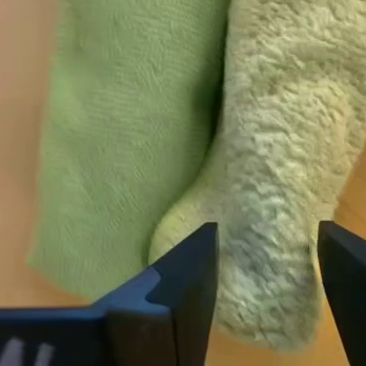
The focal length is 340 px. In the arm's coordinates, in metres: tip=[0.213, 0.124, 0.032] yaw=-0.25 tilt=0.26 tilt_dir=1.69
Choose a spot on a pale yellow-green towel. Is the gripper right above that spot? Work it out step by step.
Pale yellow-green towel: at (302, 145)
Where the gripper would land: (267, 236)
Gap right in the image ≈ 0.009 m
Gap up in the image ≈ 0.028 m
Image right, in the arm's axes = (cos(yaw), sin(yaw)) = (cos(-0.25), sin(-0.25)) = (0.969, -0.247)
Image up, in the arm's axes = (-sin(yaw), cos(yaw)) = (0.247, 0.969)
Move = gap right · image right + gap up · image up = 0.009 · (0.969, -0.247) + 0.028 · (0.247, 0.969) = (0.016, 0.025) m
Target = tip + move = (0.213, 0.124) + (0.016, 0.025) = (0.229, 0.149) m
Distance to move = √(0.016² + 0.025²) = 0.030 m
Lined up (within 0.02 m)? 0.030 ≥ 0.02, so no
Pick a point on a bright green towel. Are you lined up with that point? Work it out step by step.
Bright green towel: at (123, 136)
Where the gripper would land: (267, 236)
Gap right in the image ≈ -0.056 m
Gap up in the image ≈ 0.031 m
Image right, in the arm's axes = (cos(yaw), sin(yaw)) = (cos(-0.25), sin(-0.25)) = (0.969, -0.247)
Image up, in the arm's axes = (-sin(yaw), cos(yaw)) = (0.247, 0.969)
Move = gap right · image right + gap up · image up = -0.056 · (0.969, -0.247) + 0.031 · (0.247, 0.969) = (-0.047, 0.044) m
Target = tip + move = (0.213, 0.124) + (-0.047, 0.044) = (0.166, 0.168) m
Distance to move = √((-0.047)² + 0.044²) = 0.064 m
Lined up (within 0.02 m)? 0.064 ≥ 0.02, so no
